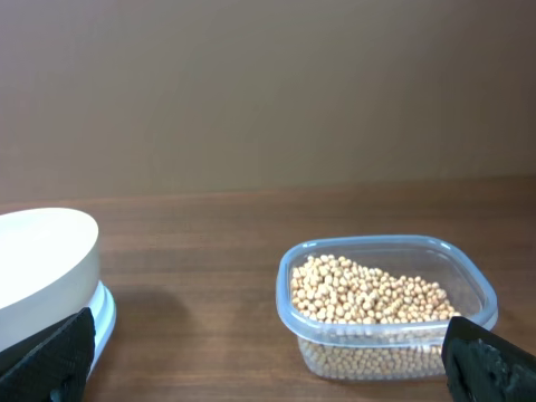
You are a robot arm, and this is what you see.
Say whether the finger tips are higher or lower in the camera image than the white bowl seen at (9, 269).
lower

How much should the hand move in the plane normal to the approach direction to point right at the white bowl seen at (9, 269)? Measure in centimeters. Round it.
27 to the left, 14 down

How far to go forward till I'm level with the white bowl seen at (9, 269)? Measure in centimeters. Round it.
23

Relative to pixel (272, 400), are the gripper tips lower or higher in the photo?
higher

